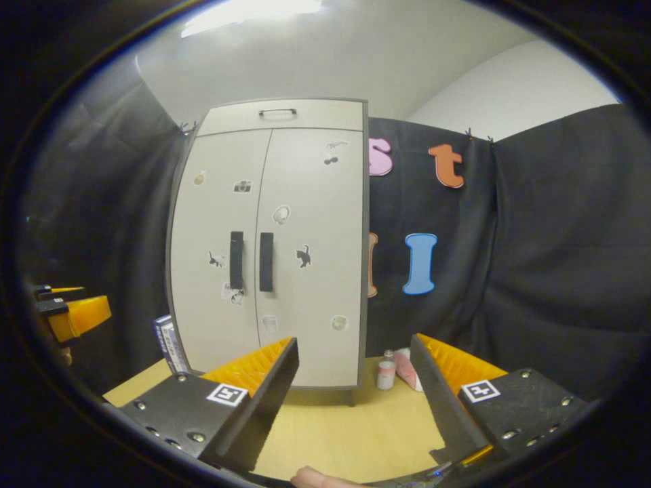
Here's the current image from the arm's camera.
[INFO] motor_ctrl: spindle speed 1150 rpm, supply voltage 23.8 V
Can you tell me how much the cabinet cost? I can't tell the cabinet's price from what I see.
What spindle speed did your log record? The log recorded a spindle speed of 1150 rpm.
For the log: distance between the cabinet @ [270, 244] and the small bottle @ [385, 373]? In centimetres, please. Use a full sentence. The direct distance between the cabinet @ [270, 244] and the small bottle @ [385, 373] works out to 59.9 cm.
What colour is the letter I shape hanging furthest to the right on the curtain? Blue
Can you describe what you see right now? I see a pale two-door cabinet with stickers and dark handles standing on a light wooden surface, with black curtains and colourful letters behind it and gripper jaws in front.
